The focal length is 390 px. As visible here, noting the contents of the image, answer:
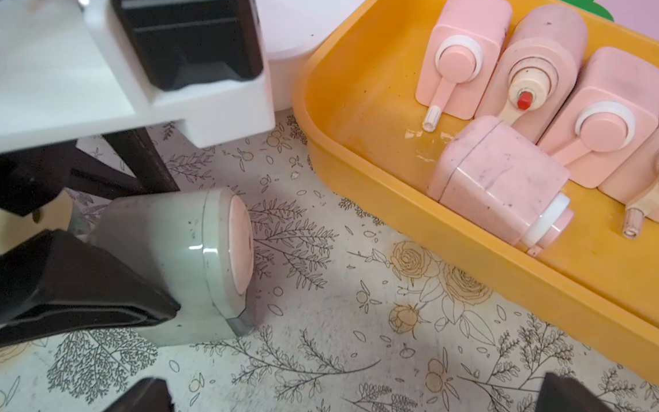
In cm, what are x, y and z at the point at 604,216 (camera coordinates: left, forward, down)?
(-21.9, 29.7, 0.7)

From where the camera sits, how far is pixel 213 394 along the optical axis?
0.23 metres

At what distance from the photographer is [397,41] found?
369 millimetres

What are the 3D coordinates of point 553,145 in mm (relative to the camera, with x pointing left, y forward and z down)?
(-175, 292, -45)

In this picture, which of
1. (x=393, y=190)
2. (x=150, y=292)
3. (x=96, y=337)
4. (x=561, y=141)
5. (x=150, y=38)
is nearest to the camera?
(x=150, y=38)

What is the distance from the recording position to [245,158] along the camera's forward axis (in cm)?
31.1

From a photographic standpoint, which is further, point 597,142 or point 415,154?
point 415,154

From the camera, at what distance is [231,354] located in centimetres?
24.1

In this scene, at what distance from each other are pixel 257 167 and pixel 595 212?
27.0 cm

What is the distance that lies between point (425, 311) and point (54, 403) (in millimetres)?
218

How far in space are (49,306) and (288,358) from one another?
13.7 centimetres

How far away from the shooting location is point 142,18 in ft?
0.32

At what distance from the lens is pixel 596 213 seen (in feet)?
0.97

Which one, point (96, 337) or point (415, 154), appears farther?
point (415, 154)

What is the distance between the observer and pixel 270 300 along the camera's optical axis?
10.14 inches

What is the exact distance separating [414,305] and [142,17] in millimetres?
219

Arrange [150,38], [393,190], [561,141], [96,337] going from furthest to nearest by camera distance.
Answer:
[561,141]
[96,337]
[393,190]
[150,38]

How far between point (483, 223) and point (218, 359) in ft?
0.57

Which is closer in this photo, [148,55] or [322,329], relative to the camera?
[148,55]

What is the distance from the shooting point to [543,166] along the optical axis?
8.45 inches

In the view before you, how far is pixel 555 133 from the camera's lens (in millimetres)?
285

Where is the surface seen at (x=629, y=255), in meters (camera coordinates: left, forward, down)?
(-0.226, 0.281, 0.035)

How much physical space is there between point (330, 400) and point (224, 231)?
0.12 m
